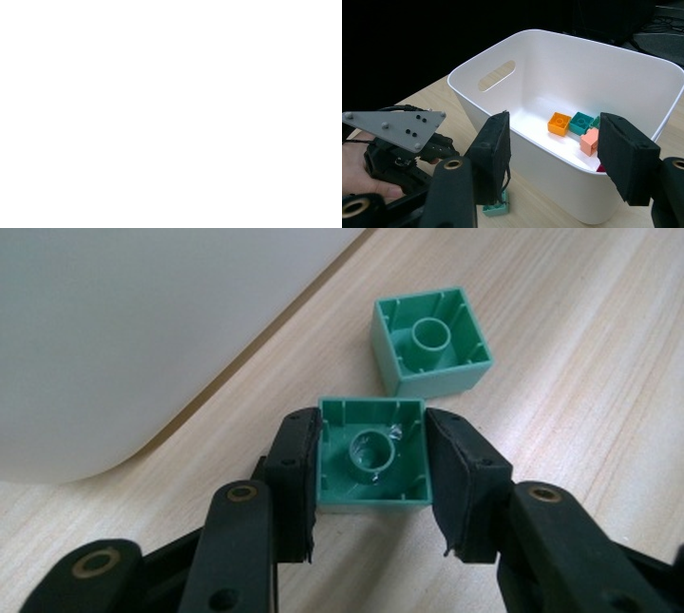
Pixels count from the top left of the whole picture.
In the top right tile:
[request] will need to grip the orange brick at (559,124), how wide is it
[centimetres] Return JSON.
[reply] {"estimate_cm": 3.6}
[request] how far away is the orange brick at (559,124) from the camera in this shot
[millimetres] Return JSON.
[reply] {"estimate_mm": 355}
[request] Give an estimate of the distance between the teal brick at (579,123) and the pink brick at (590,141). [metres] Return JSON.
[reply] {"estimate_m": 0.054}
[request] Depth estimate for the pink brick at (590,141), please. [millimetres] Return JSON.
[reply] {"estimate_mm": 310}
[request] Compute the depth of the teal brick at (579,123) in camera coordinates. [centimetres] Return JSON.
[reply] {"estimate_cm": 35.7}
